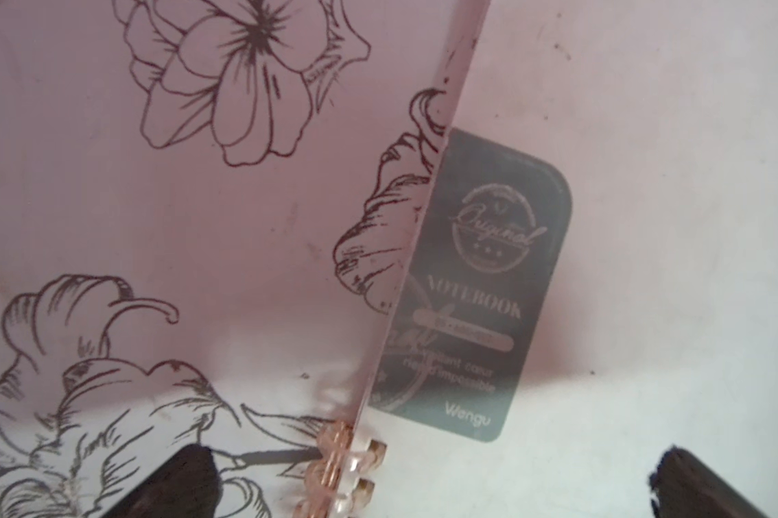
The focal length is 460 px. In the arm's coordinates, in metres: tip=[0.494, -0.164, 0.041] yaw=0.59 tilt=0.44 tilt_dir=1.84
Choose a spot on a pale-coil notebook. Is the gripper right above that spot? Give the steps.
Pale-coil notebook: pixel (728, 167)
Where the gripper would land: (429, 433)
Gap right in the image ≈ 0.073 m
Gap up in the image ≈ 0.059 m
Image right, in the arm's axes = (cos(yaw), sin(yaw)) = (cos(0.59), sin(0.59)) = (0.831, 0.556)
Image up, in the arm's axes = (-sin(yaw), cos(yaw)) = (-0.556, 0.831)
Move = gap right × image right + gap up × image up = 0.073 × (0.831, 0.556) + 0.059 × (-0.556, 0.831) = (0.028, 0.090) m
New position = tip + move = (0.494, -0.164) + (0.028, 0.090) = (0.522, -0.074) m
Length of the move = √(0.028² + 0.090²) = 0.094 m
Lined up (within 0.02 m)? 0.094 ≥ 0.02, so no
